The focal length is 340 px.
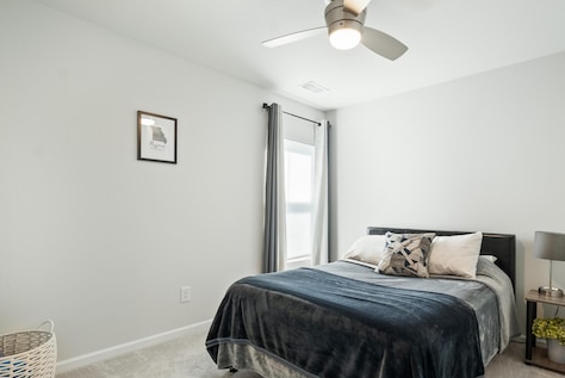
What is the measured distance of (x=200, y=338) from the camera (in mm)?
3062

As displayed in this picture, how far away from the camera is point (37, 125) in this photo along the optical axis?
7.97ft

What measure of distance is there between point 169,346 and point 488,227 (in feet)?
9.99

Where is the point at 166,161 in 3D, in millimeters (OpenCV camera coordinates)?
(-988, -228, 3036)

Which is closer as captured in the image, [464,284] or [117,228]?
[464,284]

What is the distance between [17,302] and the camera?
2305mm

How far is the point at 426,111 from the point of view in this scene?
3597 mm

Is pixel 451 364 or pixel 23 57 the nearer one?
pixel 451 364

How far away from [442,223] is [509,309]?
1.09 metres

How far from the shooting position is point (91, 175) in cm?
264

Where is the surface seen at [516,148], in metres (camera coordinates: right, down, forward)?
(2.11, -0.36, 2.94)

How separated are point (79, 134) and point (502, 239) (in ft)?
11.5

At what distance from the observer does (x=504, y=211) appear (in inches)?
117

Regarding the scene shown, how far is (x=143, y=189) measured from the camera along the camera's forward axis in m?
2.91

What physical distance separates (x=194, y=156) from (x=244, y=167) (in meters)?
0.56

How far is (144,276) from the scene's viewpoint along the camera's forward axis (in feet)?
9.48

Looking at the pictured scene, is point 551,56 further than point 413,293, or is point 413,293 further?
point 551,56

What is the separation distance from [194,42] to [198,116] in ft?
2.14

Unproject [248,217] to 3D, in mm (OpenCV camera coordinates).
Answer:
(-349, 311, 3642)

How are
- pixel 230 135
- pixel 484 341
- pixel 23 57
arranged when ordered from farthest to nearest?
pixel 230 135 > pixel 23 57 > pixel 484 341

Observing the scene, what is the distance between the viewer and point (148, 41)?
9.58 feet

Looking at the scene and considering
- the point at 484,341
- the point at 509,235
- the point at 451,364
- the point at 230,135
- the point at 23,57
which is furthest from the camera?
the point at 230,135

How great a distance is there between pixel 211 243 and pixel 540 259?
2904 millimetres
